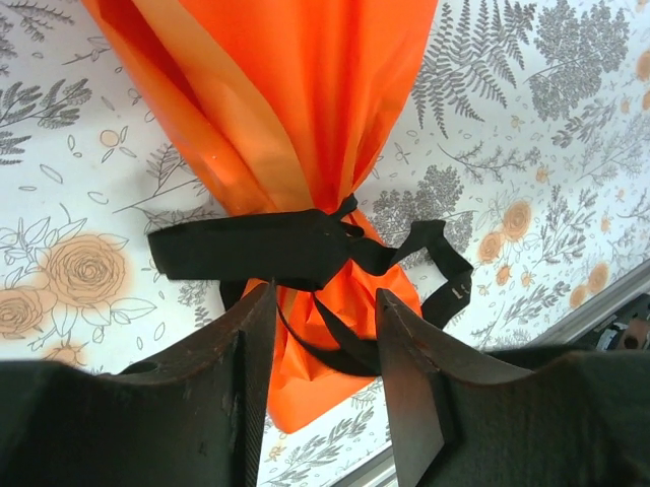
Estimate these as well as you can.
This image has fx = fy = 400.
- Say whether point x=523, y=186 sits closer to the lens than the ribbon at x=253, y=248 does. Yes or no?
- No
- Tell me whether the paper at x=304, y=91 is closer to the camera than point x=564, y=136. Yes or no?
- Yes
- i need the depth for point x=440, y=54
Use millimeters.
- 308 millimeters
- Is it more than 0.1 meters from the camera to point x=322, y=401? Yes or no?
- Yes
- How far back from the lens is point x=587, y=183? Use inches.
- 16.9 inches
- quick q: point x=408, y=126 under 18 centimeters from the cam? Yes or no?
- No
